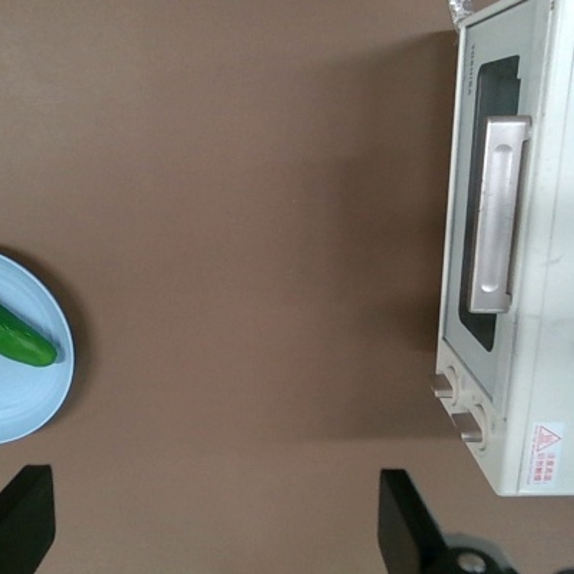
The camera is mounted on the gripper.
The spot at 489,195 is 18.9cm above the table.
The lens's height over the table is 55.4cm.
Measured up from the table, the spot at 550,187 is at 20.7cm.
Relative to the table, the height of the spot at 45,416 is 2.5cm.
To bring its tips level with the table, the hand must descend 42.0cm.
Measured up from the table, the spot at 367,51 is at 0.0cm.
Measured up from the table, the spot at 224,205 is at 0.0cm.
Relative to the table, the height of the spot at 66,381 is 2.3cm.
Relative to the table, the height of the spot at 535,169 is 20.5cm.
